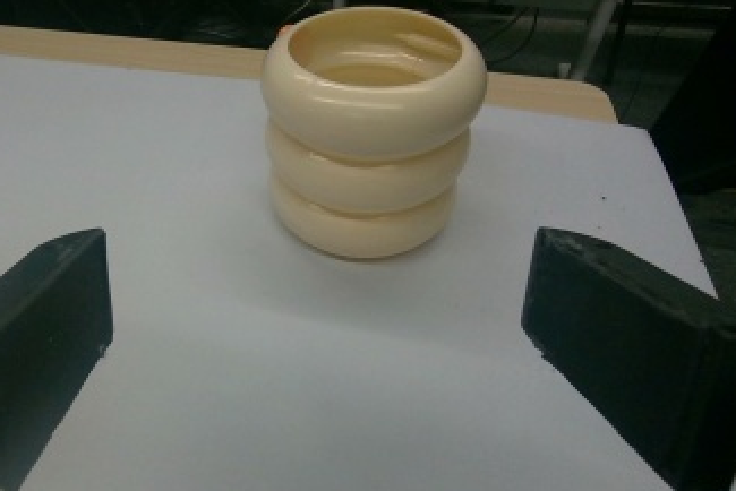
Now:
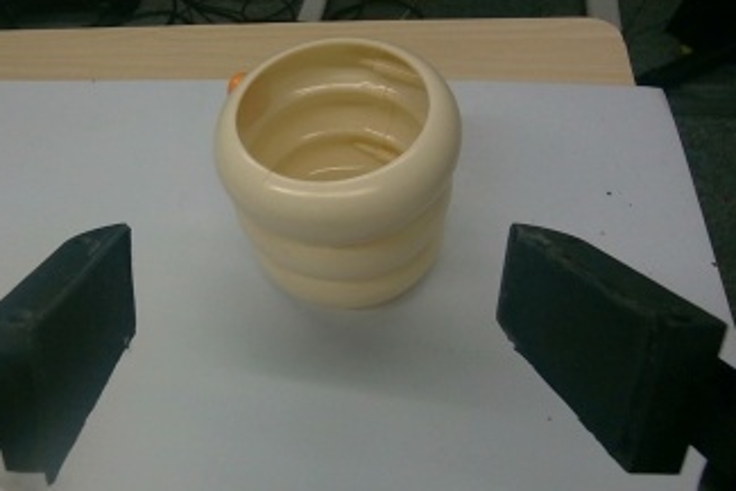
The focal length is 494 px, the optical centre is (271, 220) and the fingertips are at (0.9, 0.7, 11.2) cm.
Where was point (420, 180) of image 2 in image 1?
[445, 109]
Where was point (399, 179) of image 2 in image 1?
[426, 103]
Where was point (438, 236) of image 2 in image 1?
[450, 195]
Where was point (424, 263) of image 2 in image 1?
[435, 220]
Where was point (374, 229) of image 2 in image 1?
[402, 145]
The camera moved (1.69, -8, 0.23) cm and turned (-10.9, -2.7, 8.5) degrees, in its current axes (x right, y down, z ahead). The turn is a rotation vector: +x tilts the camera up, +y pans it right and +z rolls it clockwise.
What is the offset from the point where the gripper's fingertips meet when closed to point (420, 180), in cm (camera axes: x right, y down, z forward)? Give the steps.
In image 1: (445, 109)
Lens distortion: small
With the camera's turn undone = (445, 109) rotated by (10.9, 2.7, -8.5) degrees = (458, -28)
Disparity in y = -28 − 180 = -208 px
Pixels from centre = -28 − 220 = -248 px
Depth = (focal length × move down − pixels from centre × move ahead) / disparity = (494 × (-8) − (-248) × 0.23) / (-208) = (-3952 − (-57.04)) / (-208) = -3894.96 / (-208) = 18.7 cm
Right of the camera = (x − centre x) × depth / focal length = (420 − 271) × 18.7 / 494 = 5.6 cm
Down from the camera = (y − centre y) × depth / focal length = (180 − 220) × 18.7 / 494 = -1.5 cm
Offset = (right, down, depth) − fingertips = (5.6, -1.5, 18.7) − (0.9, 0.7, 11.2) = (4.7, -2.2, 7.5) cm
If I closed now, would that point be between the fingertips? no
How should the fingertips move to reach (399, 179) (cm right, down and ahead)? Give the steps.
In image 1: (426, 103)
Lens distortion: small
With the camera's turn undone = (426, 103) rotated by (10.9, 2.7, -8.5) degrees = (436, -31)
Disparity in y = -31 − 179 = -210 px
Pixels from centre = -31 − 220 = -251 px
Depth = (focal length × move down − pixels from centre × move ahead) / disparity = (494 × (-8) − (-251) × 0.23) / (-210) = (-3952 − (-57.73)) / (-210) = -3894.27 / (-210) = 18.5 cm
Right of the camera = (x − centre x) × depth / focal length = (399 − 271) × 18.5 / 494 = 4.8 cm
Down from the camera = (y − centre y) × depth / focal length = (179 − 220) × 18.5 / 494 = -1.5 cm
Offset = (right, down, depth) − fingertips = (4.8, -1.5, 18.5) − (0.9, 0.7, 11.2) = (3.9, -2.2, 7.3) cm
If I closed now, would that point be between the fingertips? no
